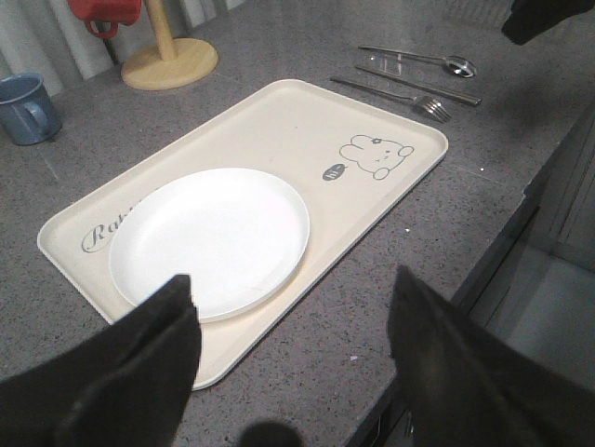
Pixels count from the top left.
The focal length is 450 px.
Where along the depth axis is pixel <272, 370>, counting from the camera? Approx. 341 mm.
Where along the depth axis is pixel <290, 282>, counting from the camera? Approx. 393 mm.
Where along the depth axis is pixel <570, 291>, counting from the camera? Approx. 1295 mm.
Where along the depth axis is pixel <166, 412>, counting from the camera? Approx. 92 mm.
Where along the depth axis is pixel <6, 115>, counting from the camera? Approx. 569 mm.
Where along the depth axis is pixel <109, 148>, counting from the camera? Approx. 582 mm.
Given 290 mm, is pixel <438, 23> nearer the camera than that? No.
